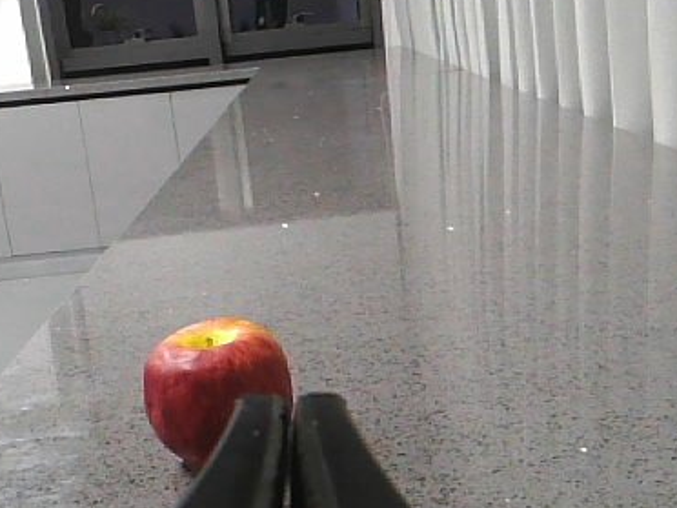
Q: What's the distance to the surface at (122, 501) from the camera position, in m? Round it. Reply in plain English.
A: Relative to the camera, the surface at (122, 501) sits at a depth of 0.41 m.
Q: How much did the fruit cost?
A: The photo doesn't show what it cost, so I can't tell.
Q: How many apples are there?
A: There is one apple.
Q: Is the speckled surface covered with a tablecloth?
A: No, it's bare.
